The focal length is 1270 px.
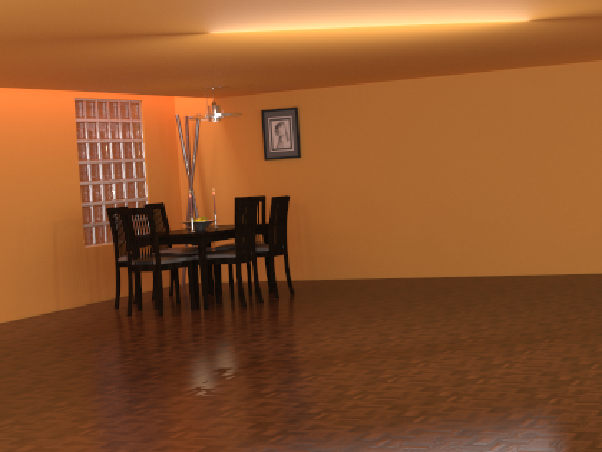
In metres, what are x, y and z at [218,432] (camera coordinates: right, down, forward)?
(-0.32, 0.80, 4.91)

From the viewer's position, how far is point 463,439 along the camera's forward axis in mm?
4542

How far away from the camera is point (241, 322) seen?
337 inches

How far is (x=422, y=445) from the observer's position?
4489mm

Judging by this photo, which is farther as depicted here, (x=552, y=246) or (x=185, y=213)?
(x=185, y=213)

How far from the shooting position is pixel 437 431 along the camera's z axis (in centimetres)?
471

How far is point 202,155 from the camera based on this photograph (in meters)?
11.9

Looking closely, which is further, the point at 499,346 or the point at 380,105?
the point at 380,105

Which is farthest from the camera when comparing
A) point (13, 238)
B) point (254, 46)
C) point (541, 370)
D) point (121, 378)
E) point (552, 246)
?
point (552, 246)

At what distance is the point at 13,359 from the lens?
7.38 meters

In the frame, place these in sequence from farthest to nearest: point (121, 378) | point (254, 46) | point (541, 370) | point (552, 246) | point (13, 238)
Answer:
point (552, 246)
point (13, 238)
point (254, 46)
point (121, 378)
point (541, 370)

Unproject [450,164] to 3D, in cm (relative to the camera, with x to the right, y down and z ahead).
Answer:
(127, -52, 1090)

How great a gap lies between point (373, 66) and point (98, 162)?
8.95ft

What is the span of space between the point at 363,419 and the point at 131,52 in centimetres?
296

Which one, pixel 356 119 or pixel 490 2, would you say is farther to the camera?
pixel 356 119

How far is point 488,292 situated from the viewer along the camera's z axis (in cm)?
954

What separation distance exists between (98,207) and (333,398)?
5602 millimetres

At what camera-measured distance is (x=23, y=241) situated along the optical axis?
31.9 feet

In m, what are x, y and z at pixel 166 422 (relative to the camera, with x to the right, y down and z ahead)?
(-0.55, 0.80, 5.18)

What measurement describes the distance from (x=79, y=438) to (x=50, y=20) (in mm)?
1829

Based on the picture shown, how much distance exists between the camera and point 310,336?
24.9ft

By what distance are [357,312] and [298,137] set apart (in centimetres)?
306

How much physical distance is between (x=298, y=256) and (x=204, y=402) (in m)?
5.98
